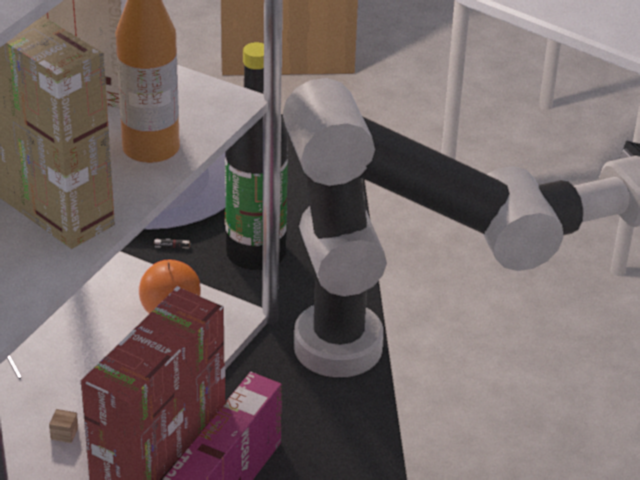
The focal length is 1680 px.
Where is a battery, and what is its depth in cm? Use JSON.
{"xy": [172, 243], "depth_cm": 212.7}
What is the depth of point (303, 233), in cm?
190.5
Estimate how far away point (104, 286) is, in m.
2.055
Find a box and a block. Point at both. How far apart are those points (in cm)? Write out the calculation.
Box: pixel (155, 390), depth ≈ 164.6 cm
Block: pixel (63, 426), depth ≈ 183.4 cm
Gap across the image ≈ 13.1 cm
Depth gap = 183.4 - 164.6 = 18.8 cm
Distance = √(gap across the image² + depth gap²) = √(13.1² + 18.8²) = 22.9 cm
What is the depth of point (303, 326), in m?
1.973
